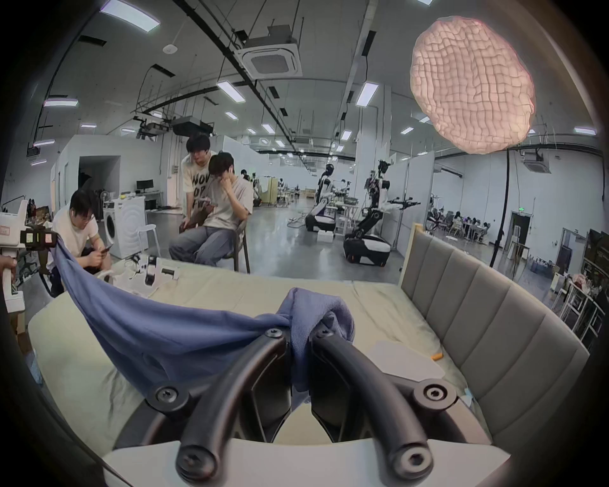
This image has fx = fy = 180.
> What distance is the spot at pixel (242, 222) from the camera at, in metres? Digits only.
1.51
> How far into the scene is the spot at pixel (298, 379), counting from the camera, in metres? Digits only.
0.08
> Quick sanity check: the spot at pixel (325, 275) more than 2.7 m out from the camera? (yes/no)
No
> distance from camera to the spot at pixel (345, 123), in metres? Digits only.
5.90
